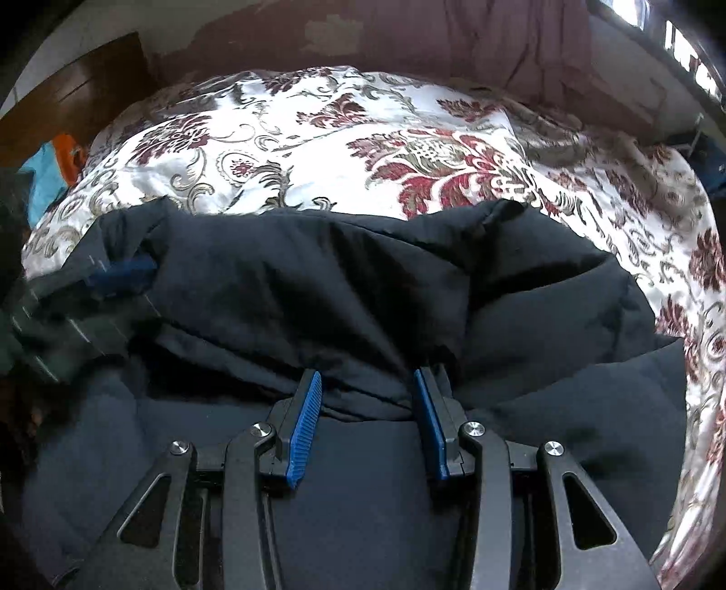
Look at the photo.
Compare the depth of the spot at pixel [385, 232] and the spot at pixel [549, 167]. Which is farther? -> That's the spot at pixel [549, 167].
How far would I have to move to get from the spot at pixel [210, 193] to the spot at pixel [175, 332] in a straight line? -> It comes to 24.9 cm.
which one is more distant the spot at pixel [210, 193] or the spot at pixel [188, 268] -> The spot at pixel [210, 193] is deeper.
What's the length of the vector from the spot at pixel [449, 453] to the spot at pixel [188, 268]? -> Approximately 14.2 cm.
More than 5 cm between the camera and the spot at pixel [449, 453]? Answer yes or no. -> yes
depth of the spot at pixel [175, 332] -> It's roughly 11.7 cm from the lens.
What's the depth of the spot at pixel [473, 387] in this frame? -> 11.3 cm or so.
